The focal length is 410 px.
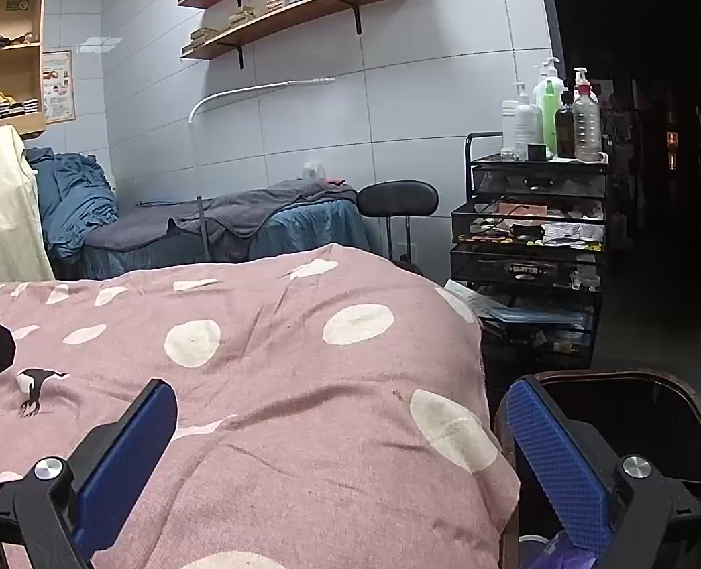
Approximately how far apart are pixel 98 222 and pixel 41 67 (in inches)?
37.03

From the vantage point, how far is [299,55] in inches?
63.41

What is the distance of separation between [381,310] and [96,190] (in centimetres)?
238.0

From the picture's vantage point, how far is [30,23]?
140.9 centimetres

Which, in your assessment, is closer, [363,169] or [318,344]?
[318,344]

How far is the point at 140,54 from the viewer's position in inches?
88.20

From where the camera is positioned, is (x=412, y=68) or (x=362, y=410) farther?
(x=412, y=68)

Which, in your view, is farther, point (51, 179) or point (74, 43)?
point (74, 43)

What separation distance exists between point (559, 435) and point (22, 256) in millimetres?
1916

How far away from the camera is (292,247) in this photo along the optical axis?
122.0cm

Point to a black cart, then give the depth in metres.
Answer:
(532, 237), 0.761 metres

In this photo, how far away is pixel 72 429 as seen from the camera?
0.26m

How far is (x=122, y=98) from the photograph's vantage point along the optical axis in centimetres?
250.4

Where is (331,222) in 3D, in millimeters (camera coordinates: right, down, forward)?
(-65, -208, 1367)

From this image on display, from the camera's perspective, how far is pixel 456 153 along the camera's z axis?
140.8 cm

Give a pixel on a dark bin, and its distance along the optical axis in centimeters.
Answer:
(662, 411), 32.2 centimeters

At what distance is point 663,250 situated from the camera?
2581mm

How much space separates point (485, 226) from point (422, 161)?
71.5 centimetres

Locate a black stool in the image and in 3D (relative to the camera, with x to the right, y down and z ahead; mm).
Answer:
(398, 199), at (173, -308, 1470)

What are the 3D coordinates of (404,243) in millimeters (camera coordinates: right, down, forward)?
(207, -155, 1562)

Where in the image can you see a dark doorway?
(662, 103)
